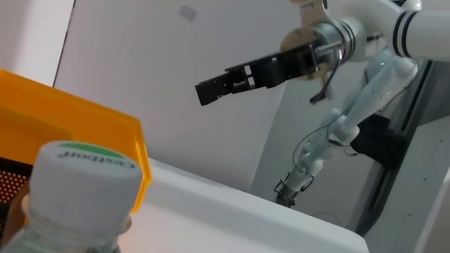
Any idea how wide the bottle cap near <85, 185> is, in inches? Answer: 1.2 inches
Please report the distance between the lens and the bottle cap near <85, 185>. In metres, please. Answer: 0.133 metres
